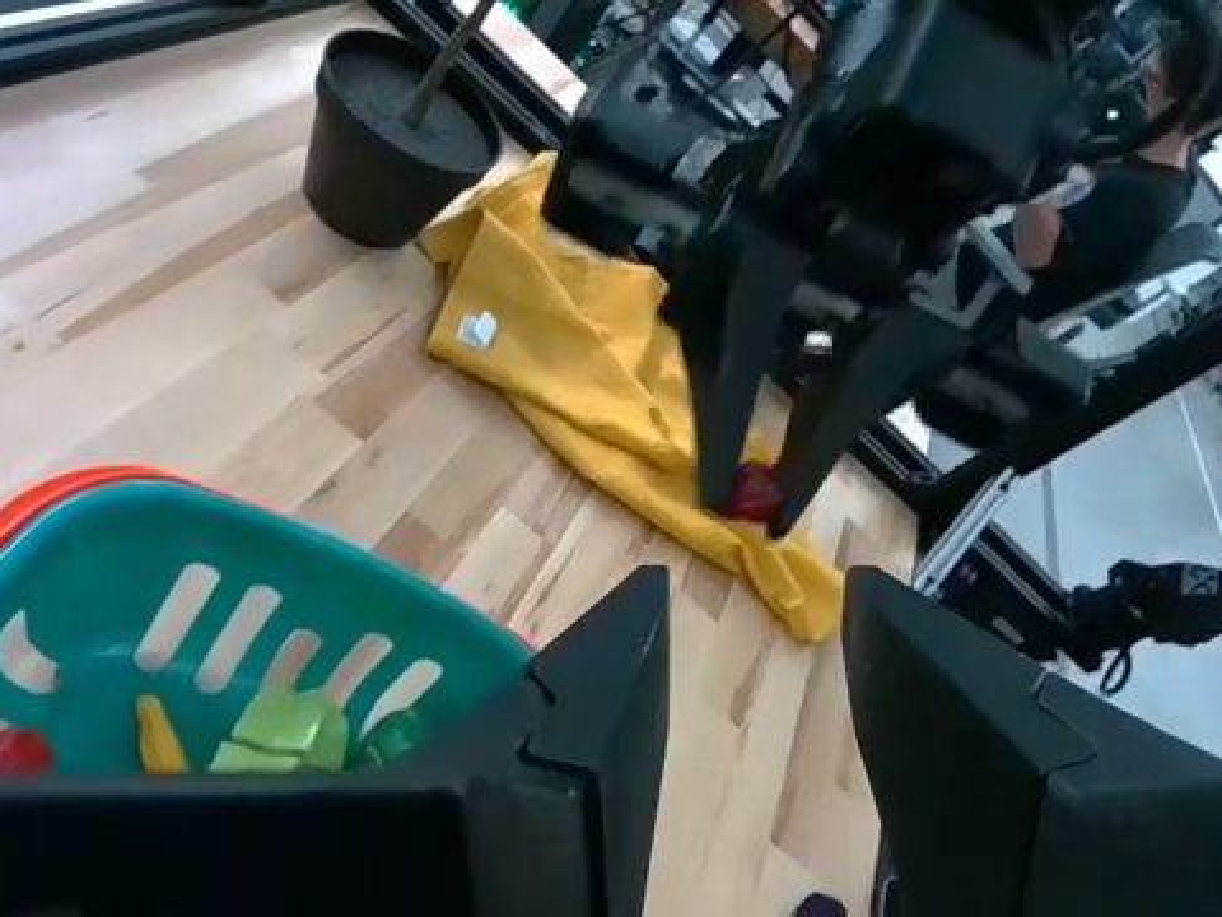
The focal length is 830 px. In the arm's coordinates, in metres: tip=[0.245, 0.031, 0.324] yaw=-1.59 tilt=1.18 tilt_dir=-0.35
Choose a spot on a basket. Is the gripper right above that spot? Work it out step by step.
Basket: pixel (166, 594)
Going straight down, the gripper lands: below the image
Error right in the image ≈ -0.061 m
Error up in the image ≈ 0.134 m
Image right, in the arm's axes = (cos(yaw), sin(yaw)) = (cos(-1.59), sin(-1.59)) = (-0.019, -1.000)
Image up, in the arm's axes = (-sin(yaw), cos(yaw)) = (1.000, -0.019)
Move = error right · image right + error up · image up = -0.061 · (-0.019, -1.000) + 0.134 · (1.000, -0.019) = (0.135, 0.058) m
Target = tip + move = (0.245, 0.031) + (0.135, 0.058) = (0.380, 0.089) m
Distance to move = √(0.135² + 0.058²) = 0.147 m
Lined up (within 0.02 m)? 0.147 ≥ 0.02, so no
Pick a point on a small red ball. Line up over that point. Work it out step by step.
Small red ball: pixel (14, 755)
Going straight down, the gripper lands: below the image
Error right in the image ≈ -0.082 m
Error up in the image ≈ 0.062 m
Image right, in the arm's axes = (cos(yaw), sin(yaw)) = (cos(-1.59), sin(-1.59)) = (-0.019, -1.000)
Image up, in the arm's axes = (-sin(yaw), cos(yaw)) = (1.000, -0.019)
Move = error right · image right + error up · image up = -0.082 · (-0.019, -1.000) + 0.062 · (1.000, -0.019) = (0.064, 0.081) m
Target = tip + move = (0.245, 0.031) + (0.064, 0.081) = (0.309, 0.112) m
Distance to move = √(0.064² + 0.081²) = 0.103 m
Lined up before moving (within 0.02 m)? 0.103 ≥ 0.02, so no
